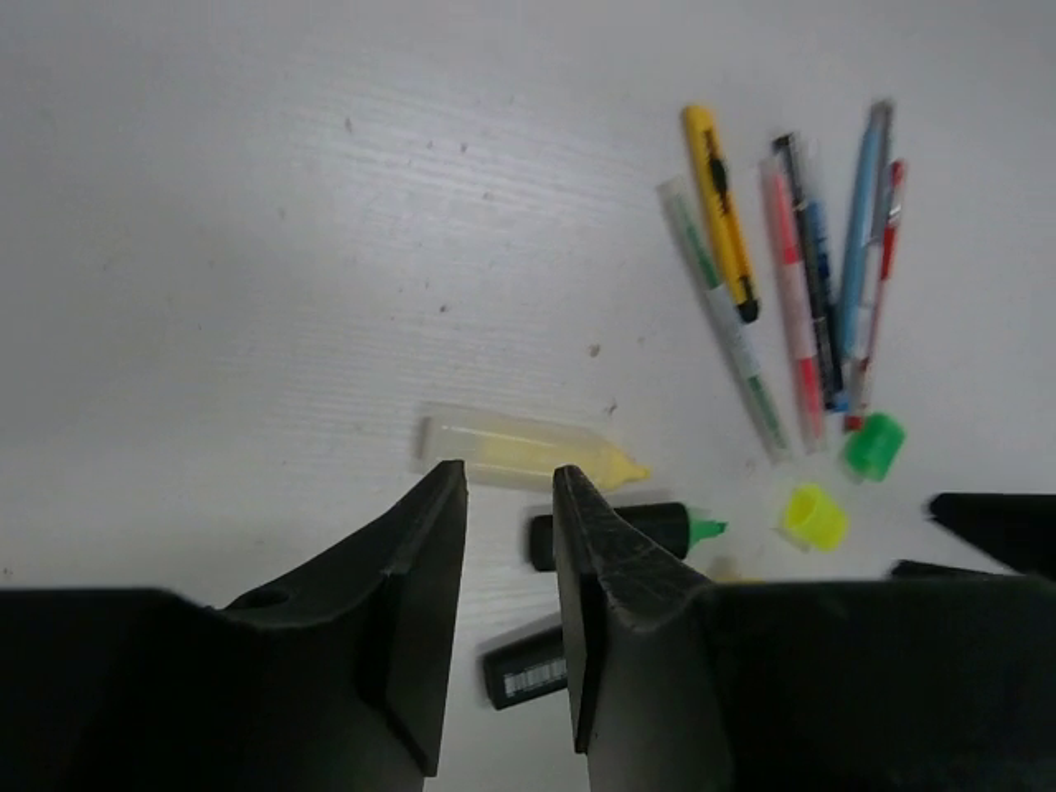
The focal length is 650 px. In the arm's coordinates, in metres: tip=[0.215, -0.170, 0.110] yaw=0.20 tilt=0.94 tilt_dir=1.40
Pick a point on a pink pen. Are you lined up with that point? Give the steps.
Pink pen: at (789, 273)
Where the gripper would land if lowered vertically: (394, 439)
Gap right in the picture ≈ 0.197 m
Gap up in the picture ≈ 0.074 m
Picture right, in the arm's axes = (cos(yaw), sin(yaw)) = (cos(0.20), sin(0.20)) = (0.980, 0.199)
Picture up, in the arm's axes = (-sin(yaw), cos(yaw)) = (-0.199, 0.980)
Move = gap right * picture right + gap up * picture up = 0.197 * (0.980, 0.199) + 0.074 * (-0.199, 0.980) = (0.178, 0.112) m
Target = tip + move = (0.215, -0.170) + (0.178, 0.112) = (0.393, -0.058) m
Length of the move = sqrt(0.178^2 + 0.112^2) = 0.210 m
Lined up (within 0.02 m)? 0.210 >= 0.02, so no
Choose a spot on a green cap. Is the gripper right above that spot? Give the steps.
Green cap: at (870, 449)
Where the gripper would land if lowered vertically: (394, 439)
Gap right in the picture ≈ 0.258 m
Gap up in the picture ≈ -0.017 m
Picture right, in the arm's axes = (cos(yaw), sin(yaw)) = (cos(0.20), sin(0.20)) = (0.980, 0.199)
Picture up, in the arm's axes = (-sin(yaw), cos(yaw)) = (-0.199, 0.980)
Move = gap right * picture right + gap up * picture up = 0.258 * (0.980, 0.199) + (-0.017) * (-0.199, 0.980) = (0.256, 0.035) m
Target = tip + move = (0.215, -0.170) + (0.256, 0.035) = (0.471, -0.135) m
Length of the move = sqrt(0.256^2 + 0.035^2) = 0.258 m
Lined up (within 0.02 m)? 0.258 >= 0.02, so no
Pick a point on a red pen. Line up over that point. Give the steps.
Red pen: at (860, 378)
Where the gripper would land if lowered vertically: (394, 439)
Gap right in the picture ≈ 0.254 m
Gap up in the picture ≈ 0.022 m
Picture right, in the arm's axes = (cos(yaw), sin(yaw)) = (cos(0.20), sin(0.20)) = (0.980, 0.199)
Picture up, in the arm's axes = (-sin(yaw), cos(yaw)) = (-0.199, 0.980)
Move = gap right * picture right + gap up * picture up = 0.254 * (0.980, 0.199) + 0.022 * (-0.199, 0.980) = (0.245, 0.072) m
Target = tip + move = (0.215, -0.170) + (0.245, 0.072) = (0.460, -0.098) m
Length of the move = sqrt(0.245^2 + 0.072^2) = 0.255 m
Already lined up (within 0.02 m)? 0.255 >= 0.02, so no
